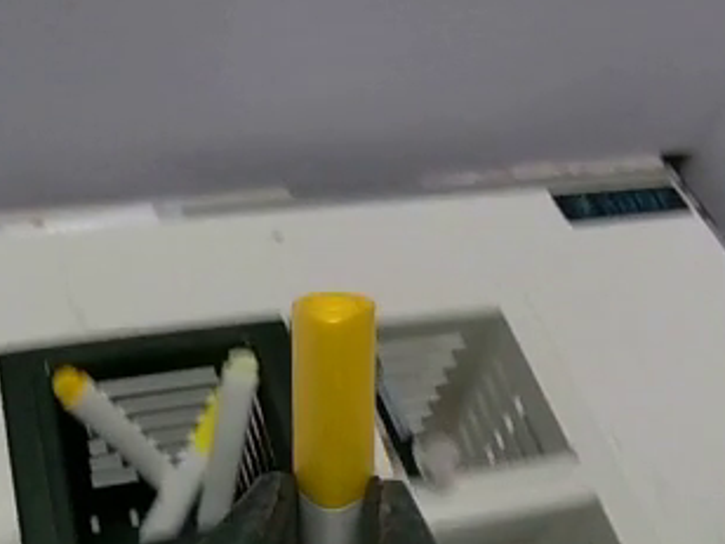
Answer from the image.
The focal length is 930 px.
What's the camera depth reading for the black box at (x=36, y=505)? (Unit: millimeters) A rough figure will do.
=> 290
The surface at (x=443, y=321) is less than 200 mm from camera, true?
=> No
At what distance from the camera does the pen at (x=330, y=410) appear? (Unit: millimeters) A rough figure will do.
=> 137
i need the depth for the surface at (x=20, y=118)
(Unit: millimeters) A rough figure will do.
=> 536
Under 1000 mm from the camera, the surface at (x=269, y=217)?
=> Yes
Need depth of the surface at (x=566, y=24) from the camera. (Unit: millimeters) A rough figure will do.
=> 622
